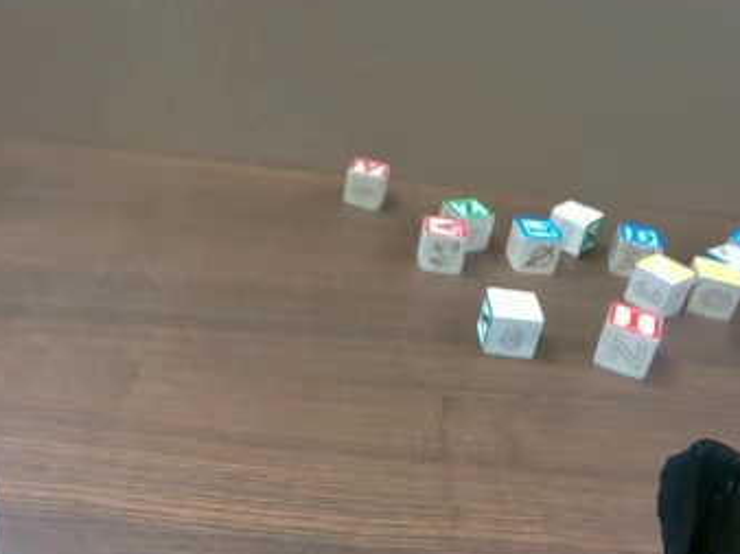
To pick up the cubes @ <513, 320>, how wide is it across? About 38 mm.
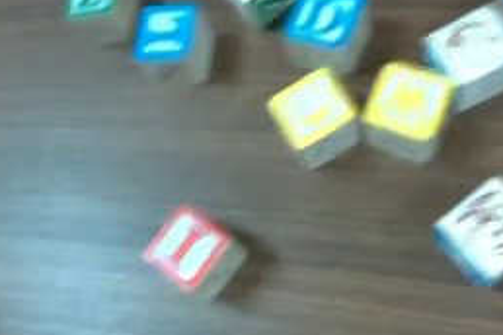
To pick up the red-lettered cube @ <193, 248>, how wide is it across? About 39 mm.
